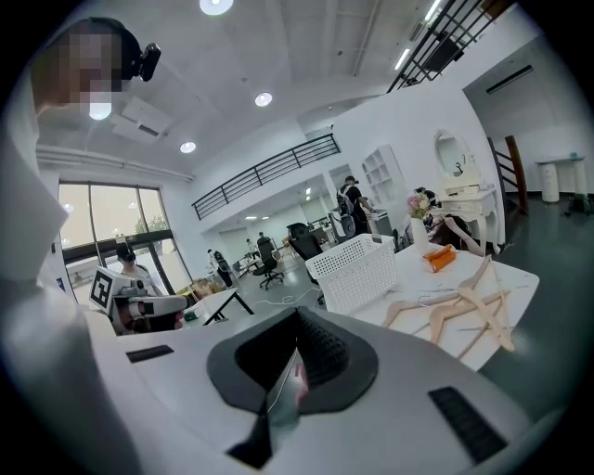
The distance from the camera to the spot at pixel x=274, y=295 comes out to 2.67 m.
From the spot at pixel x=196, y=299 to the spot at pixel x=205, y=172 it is 4.83 m.
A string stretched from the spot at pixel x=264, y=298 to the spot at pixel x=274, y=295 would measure 0.21 m.
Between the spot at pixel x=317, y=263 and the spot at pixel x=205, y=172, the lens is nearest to the spot at pixel x=317, y=263.
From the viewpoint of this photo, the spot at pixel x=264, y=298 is 2.69 m away.
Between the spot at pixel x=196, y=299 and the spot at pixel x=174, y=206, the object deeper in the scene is the spot at pixel x=174, y=206.
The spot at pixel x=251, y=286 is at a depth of 3.75 m.
